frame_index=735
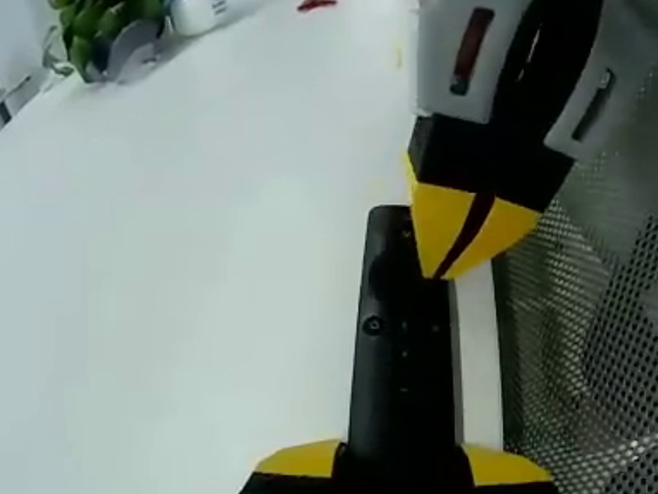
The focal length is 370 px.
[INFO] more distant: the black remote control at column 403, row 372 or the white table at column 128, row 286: white table
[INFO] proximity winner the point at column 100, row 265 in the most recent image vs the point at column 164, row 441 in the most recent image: point at column 164, row 441 in the most recent image
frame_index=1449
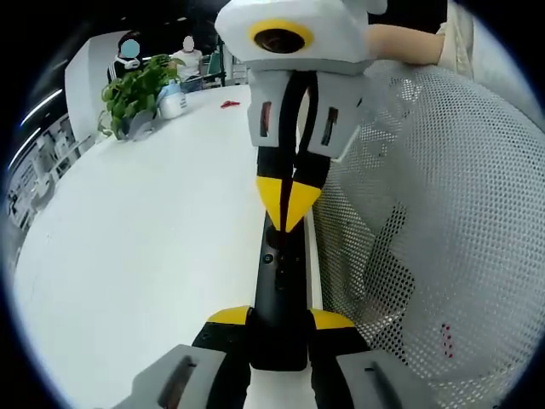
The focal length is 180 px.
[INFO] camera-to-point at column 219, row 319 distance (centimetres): 8.2
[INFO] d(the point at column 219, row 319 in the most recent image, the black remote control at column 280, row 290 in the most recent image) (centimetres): 4.9
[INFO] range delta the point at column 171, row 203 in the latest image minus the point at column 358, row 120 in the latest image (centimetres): 11.2
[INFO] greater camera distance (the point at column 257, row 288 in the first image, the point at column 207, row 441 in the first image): point at column 257, row 288 in the first image
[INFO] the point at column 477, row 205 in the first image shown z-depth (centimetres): 12.2
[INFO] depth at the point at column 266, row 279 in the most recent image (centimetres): 12.7
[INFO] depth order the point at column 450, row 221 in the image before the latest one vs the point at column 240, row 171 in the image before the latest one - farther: point at column 240, row 171 in the image before the latest one
